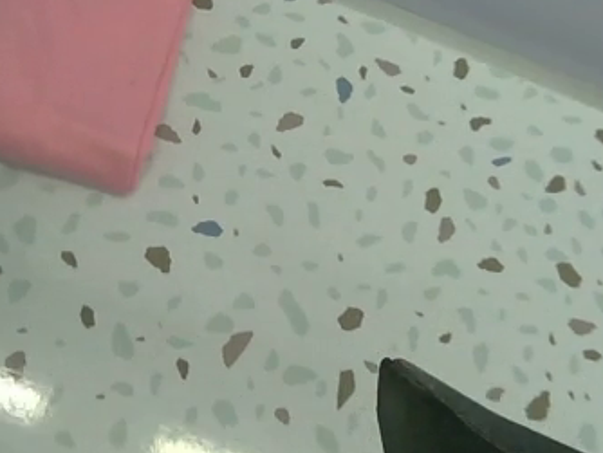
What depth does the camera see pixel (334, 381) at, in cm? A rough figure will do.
45 centimetres

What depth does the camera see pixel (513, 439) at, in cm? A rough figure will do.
10 centimetres

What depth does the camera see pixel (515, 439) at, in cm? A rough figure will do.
10 centimetres

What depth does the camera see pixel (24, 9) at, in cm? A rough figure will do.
44 centimetres

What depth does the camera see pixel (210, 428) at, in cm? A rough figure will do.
41 centimetres

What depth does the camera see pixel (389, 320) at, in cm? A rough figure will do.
47 centimetres

